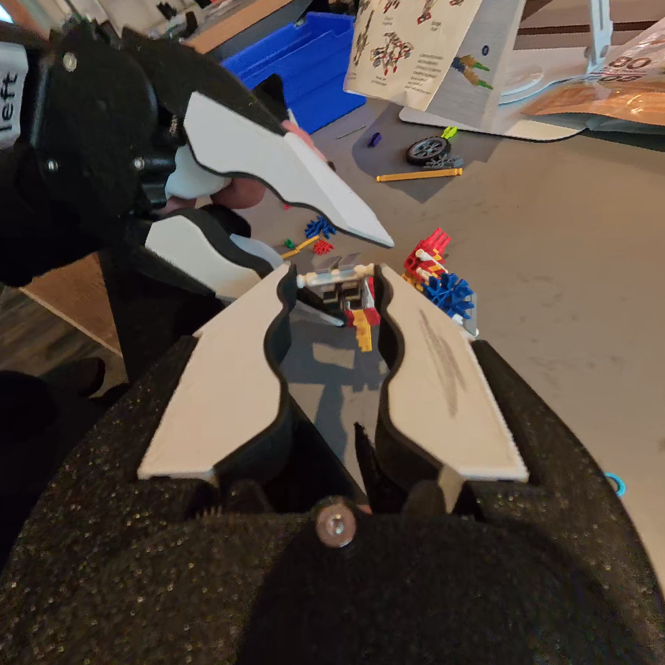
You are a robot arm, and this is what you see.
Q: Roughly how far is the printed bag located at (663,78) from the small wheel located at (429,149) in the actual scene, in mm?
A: 194 mm
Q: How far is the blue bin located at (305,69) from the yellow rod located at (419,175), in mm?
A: 246 mm
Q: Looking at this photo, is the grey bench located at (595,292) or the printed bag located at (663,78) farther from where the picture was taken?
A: The printed bag
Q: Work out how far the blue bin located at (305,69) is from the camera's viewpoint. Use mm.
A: 427 mm
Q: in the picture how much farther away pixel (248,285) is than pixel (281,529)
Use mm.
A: 110 mm
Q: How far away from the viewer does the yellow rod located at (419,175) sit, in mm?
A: 329 mm
